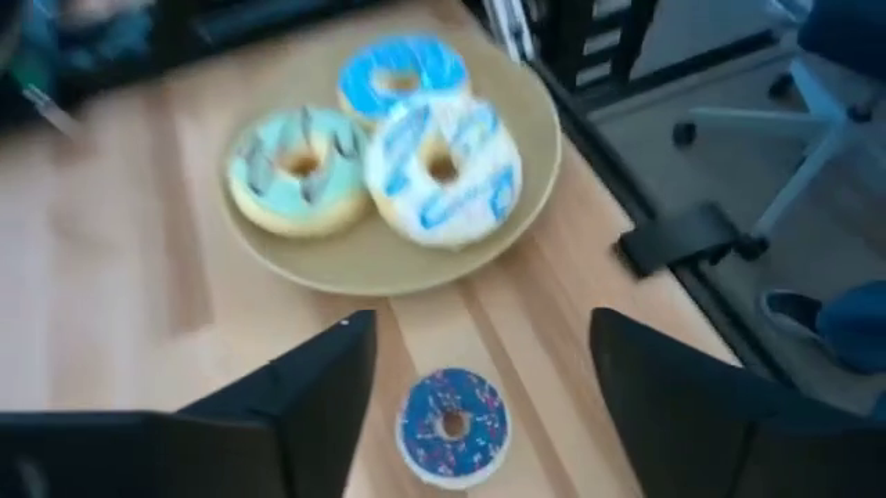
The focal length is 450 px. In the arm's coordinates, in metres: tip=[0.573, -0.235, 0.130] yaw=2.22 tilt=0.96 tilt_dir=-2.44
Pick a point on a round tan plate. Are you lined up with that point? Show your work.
Round tan plate: pixel (515, 208)
Going straight down, the gripper lands at: (490, 429)
Offset right in the picture ≈ 0.020 m
Offset up in the picture ≈ 0.107 m
Picture right, in the arm's axes = (cos(yaw), sin(yaw)) = (cos(2.22), sin(2.22)) = (-0.605, 0.797)
Picture up, in the arm's axes = (-sin(yaw), cos(yaw)) = (-0.797, -0.605)
Move = offset right × picture right + offset up × picture up = 0.020 × (-0.605, 0.797) + 0.107 × (-0.797, -0.605) = (-0.097, -0.049) m
Goal = tip + move = (0.573, -0.235) + (-0.097, -0.049) = (0.476, -0.284) m
Length of the move = √((-0.097)² + (-0.049)²) = 0.109 m
Lined up (within 0.02 m)? 0.109 ≥ 0.02, so no
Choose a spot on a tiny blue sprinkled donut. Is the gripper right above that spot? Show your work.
Tiny blue sprinkled donut: pixel (453, 425)
Going straight down, the gripper lands at: (490, 429)
Offset right in the picture ≈ -0.016 m
Offset up in the picture ≈ 0.002 m
Picture right, in the arm's axes = (cos(yaw), sin(yaw)) = (cos(2.22), sin(2.22)) = (-0.605, 0.797)
Picture up, in the arm's axes = (-sin(yaw), cos(yaw)) = (-0.797, -0.605)
Move = offset right × picture right + offset up × picture up = -0.016 × (-0.605, 0.797) + 0.002 × (-0.797, -0.605) = (0.008, -0.014) m
Goal = tip + move = (0.573, -0.235) + (0.008, -0.014) = (0.581, -0.249) m
Length of the move = √(0.008² + (-0.014)²) = 0.016 m
Lined up (within 0.02 m)? 0.016 < 0.02, so yes
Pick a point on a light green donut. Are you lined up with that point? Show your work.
Light green donut: pixel (298, 170)
Going straight down, the gripper lands at: (490, 429)
Offset right in the picture ≈ -0.101 m
Offset up in the picture ≈ 0.140 m
Picture right, in the arm's axes = (cos(yaw), sin(yaw)) = (cos(2.22), sin(2.22)) = (-0.605, 0.797)
Picture up, in the arm's axes = (-sin(yaw), cos(yaw)) = (-0.797, -0.605)
Move = offset right × picture right + offset up × picture up = -0.101 × (-0.605, 0.797) + 0.140 × (-0.797, -0.605) = (-0.050, -0.165) m
Goal = tip + move = (0.573, -0.235) + (-0.050, -0.165) = (0.523, -0.400) m
Length of the move = √((-0.050)² + (-0.165)²) = 0.172 m
Lined up (within 0.02 m)? 0.172 ≥ 0.02, so no
